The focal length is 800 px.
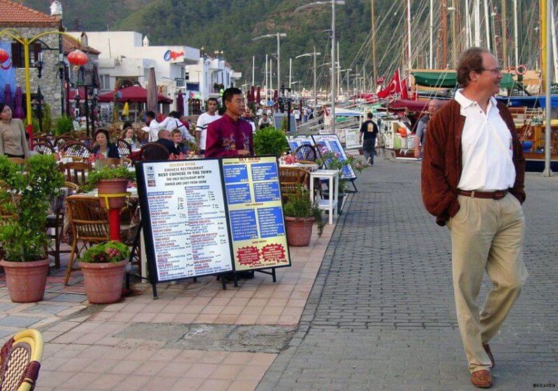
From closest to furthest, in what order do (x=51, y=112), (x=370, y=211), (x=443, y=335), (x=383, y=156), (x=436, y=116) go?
1. (x=436, y=116)
2. (x=443, y=335)
3. (x=370, y=211)
4. (x=383, y=156)
5. (x=51, y=112)

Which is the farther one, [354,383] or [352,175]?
[352,175]

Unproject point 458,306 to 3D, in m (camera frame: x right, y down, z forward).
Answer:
(1.12, 0.69, 5.03)

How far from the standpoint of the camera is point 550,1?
22938mm

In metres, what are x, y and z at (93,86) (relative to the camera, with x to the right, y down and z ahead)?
(-6.02, -3.53, 26.17)

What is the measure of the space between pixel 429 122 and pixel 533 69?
47.8 meters

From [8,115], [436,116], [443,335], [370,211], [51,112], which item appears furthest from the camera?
[51,112]

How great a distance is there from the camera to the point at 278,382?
509 centimetres

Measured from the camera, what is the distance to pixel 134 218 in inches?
324

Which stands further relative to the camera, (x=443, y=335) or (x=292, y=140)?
(x=292, y=140)

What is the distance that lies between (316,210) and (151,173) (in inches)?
144

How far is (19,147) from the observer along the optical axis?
1048 centimetres

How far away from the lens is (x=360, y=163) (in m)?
13.7

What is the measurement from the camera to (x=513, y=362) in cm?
538

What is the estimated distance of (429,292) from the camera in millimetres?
7598

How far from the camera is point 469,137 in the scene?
16.0 feet

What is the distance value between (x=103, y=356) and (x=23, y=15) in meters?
42.1

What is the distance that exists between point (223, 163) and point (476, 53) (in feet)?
11.1

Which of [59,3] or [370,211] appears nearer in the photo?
[370,211]

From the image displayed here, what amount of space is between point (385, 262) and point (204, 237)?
2.56m

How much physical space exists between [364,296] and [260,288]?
3.46 ft

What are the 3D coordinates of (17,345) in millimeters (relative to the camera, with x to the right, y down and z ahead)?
(-984, 563, 3023)

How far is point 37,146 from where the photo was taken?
55.3 ft
